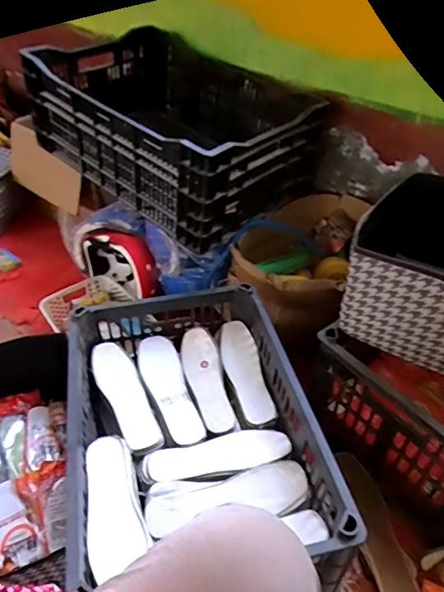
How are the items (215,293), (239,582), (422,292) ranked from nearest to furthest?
1. (239,582)
2. (422,292)
3. (215,293)

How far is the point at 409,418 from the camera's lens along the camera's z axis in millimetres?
721

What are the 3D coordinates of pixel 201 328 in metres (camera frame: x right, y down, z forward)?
(-0.039, 0.063, 0.884)

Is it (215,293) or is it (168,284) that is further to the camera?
(168,284)

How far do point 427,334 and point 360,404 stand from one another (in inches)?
7.41

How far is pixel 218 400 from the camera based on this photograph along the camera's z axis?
0.822 metres

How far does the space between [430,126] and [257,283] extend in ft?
1.584

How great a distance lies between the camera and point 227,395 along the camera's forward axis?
32.59 inches

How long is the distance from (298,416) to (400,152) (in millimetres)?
654

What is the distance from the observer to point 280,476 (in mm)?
673

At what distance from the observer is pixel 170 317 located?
2.886 ft

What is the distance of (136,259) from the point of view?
116.3cm

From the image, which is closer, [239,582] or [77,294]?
[239,582]

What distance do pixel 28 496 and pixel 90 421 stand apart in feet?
0.634

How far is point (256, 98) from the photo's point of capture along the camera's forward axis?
1133mm

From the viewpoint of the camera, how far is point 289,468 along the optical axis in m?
0.683

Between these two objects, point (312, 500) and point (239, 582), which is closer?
point (239, 582)

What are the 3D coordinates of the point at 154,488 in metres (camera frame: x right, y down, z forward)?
(-0.098, 0.283, 0.670)

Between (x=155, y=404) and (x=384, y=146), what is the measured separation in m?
0.754

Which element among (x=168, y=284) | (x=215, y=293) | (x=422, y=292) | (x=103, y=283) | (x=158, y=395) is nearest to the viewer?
(x=422, y=292)

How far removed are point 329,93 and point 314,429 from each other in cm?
74.2

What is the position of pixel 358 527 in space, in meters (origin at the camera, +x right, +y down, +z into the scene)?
(0.161, 0.271, 0.536)

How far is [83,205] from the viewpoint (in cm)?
129.9
